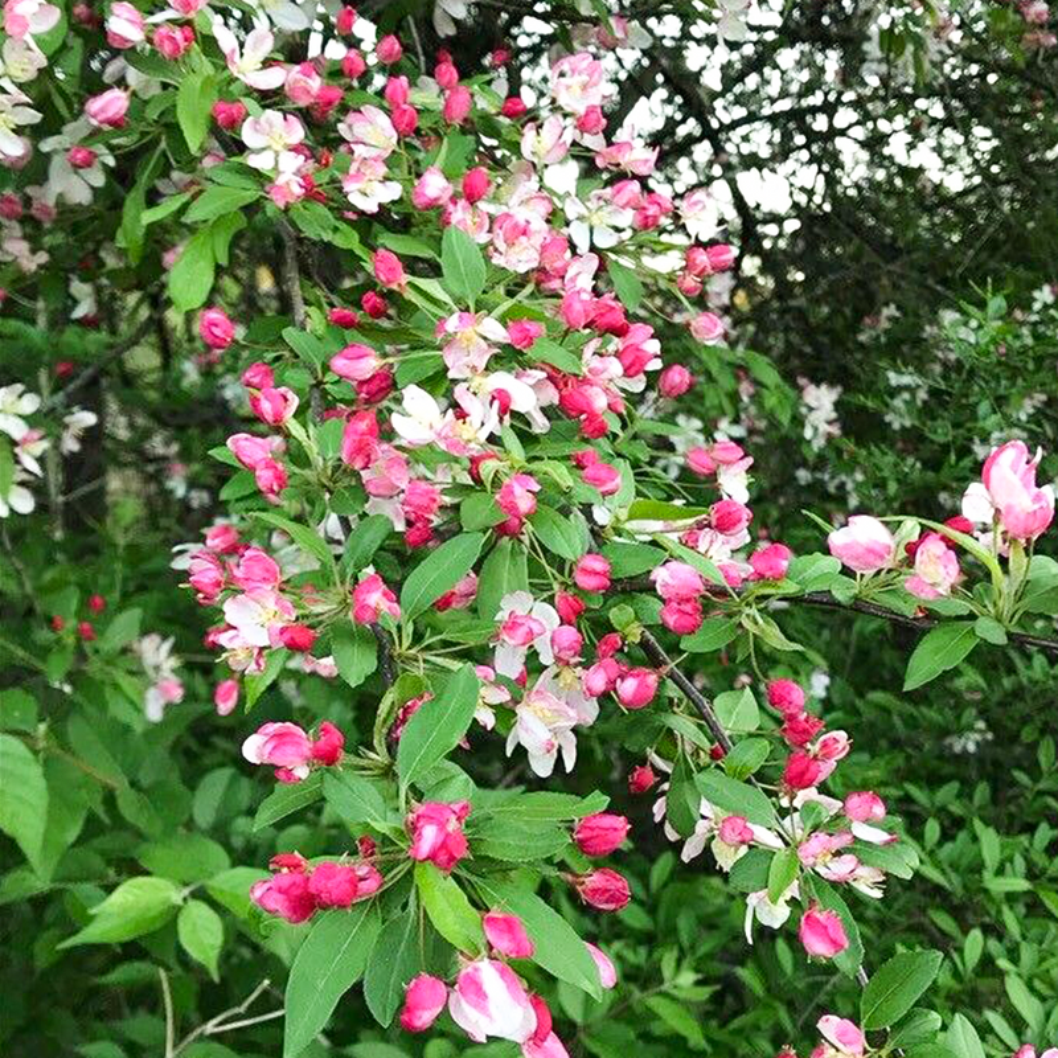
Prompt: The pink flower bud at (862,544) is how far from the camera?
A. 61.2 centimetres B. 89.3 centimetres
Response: A

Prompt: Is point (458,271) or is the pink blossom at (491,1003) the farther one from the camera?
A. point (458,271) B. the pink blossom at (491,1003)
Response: A

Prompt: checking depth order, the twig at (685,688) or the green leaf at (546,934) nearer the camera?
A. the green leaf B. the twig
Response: A

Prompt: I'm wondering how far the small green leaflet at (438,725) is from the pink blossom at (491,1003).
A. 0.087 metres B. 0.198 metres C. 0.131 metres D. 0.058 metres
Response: A

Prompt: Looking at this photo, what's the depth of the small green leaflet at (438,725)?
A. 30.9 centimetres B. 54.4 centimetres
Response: B

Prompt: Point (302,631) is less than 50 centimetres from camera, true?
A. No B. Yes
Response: A

